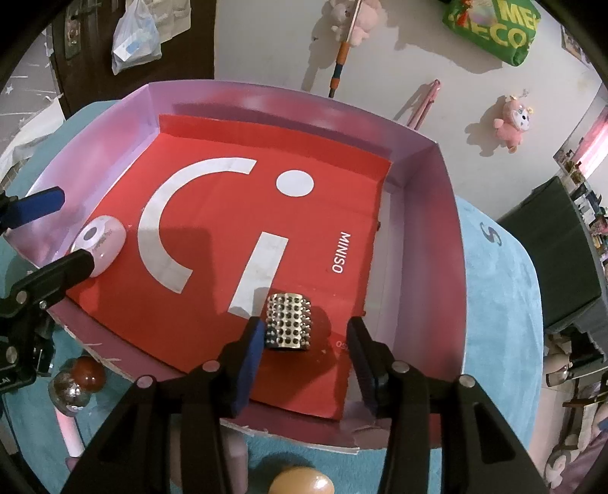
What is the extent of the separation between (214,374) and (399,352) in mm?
114

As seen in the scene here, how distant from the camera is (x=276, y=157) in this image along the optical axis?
0.205m

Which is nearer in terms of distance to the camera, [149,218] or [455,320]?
[455,320]

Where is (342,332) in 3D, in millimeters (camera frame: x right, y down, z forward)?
(25, 45, 146)

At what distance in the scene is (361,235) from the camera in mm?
180

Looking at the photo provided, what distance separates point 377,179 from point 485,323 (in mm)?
175

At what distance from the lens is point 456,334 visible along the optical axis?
0.297 feet

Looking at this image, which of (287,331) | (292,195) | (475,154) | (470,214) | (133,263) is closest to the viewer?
(287,331)

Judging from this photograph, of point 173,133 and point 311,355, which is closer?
point 311,355

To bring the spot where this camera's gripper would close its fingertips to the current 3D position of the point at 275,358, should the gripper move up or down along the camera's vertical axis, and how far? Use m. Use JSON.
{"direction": "down", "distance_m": 0.021}

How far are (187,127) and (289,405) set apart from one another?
268 mm

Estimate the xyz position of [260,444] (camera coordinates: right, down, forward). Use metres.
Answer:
(-0.027, 0.109, 0.108)

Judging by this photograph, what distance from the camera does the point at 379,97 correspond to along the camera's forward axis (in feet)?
2.595

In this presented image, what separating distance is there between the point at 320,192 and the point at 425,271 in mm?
109

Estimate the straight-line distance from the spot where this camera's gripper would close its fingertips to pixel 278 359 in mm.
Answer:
27

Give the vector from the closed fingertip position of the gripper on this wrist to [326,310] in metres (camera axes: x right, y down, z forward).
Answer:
(0.013, -0.005, 0.022)

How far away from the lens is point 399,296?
0.163m

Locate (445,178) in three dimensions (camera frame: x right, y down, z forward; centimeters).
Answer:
(10.4, -6.3, 14.1)

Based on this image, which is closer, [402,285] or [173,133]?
[402,285]

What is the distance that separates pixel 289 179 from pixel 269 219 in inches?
1.83

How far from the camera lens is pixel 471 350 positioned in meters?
0.154

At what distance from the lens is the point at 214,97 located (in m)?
0.174

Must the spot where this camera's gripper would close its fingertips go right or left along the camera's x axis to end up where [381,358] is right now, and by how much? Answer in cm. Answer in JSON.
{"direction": "right", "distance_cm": 2.9}

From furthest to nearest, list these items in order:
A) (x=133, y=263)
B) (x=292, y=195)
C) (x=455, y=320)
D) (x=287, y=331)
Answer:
(x=292, y=195), (x=133, y=263), (x=287, y=331), (x=455, y=320)

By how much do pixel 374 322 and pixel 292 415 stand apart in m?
0.083

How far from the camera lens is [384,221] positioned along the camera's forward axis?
0.194 metres

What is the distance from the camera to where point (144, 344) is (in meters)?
0.119
